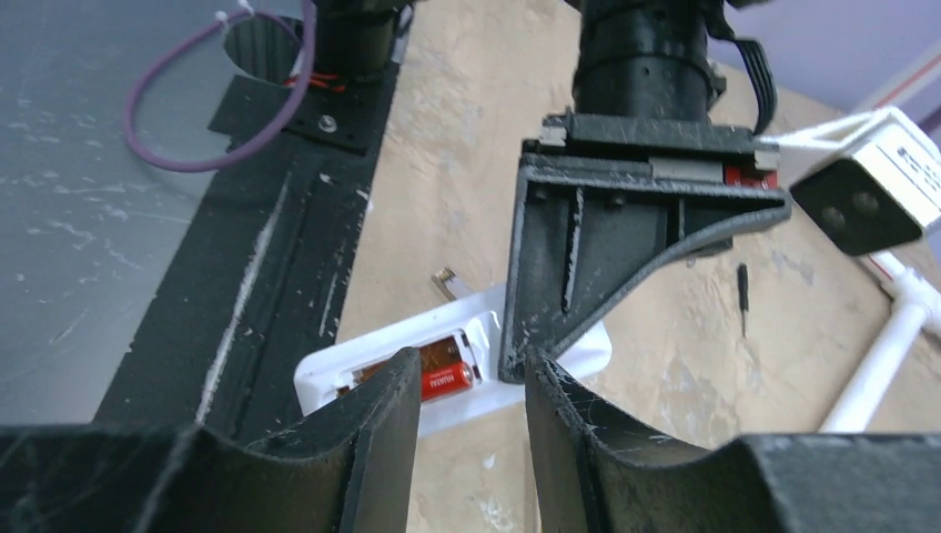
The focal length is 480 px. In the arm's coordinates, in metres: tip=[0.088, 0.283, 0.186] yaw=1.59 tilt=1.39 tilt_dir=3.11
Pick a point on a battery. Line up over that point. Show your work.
Battery: at (448, 380)
Spot straight below the gripper: (431, 410)
Gap right in the image ≈ 0.003 m
Gap up in the image ≈ 0.009 m
Image right, in the arm's axes = (cos(yaw), sin(yaw)) = (cos(1.59), sin(1.59)) = (-0.019, 1.000)
Image up, in the arm's axes = (-sin(yaw), cos(yaw)) = (-1.000, -0.019)
Move = gap right × image right + gap up × image up = 0.003 × (-0.019, 1.000) + 0.009 × (-1.000, -0.019) = (-0.009, 0.003) m
Goal = tip + move = (0.088, 0.283) + (-0.009, 0.003) = (0.079, 0.286) m
Distance to move = √((-0.009)² + 0.003²) = 0.009 m
Lined up already (within 0.02 m)? 0.009 < 0.02, so yes
